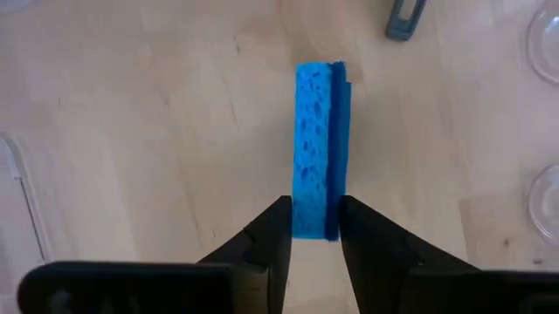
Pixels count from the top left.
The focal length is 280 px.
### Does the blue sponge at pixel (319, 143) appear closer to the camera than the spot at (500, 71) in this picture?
Yes.

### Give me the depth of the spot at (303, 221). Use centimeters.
9.8 cm.

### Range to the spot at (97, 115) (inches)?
7.6 in.

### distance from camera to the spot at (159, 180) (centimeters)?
19.5 cm.

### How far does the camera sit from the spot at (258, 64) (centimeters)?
19.3 cm.

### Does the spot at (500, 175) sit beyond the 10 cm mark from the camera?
Yes.

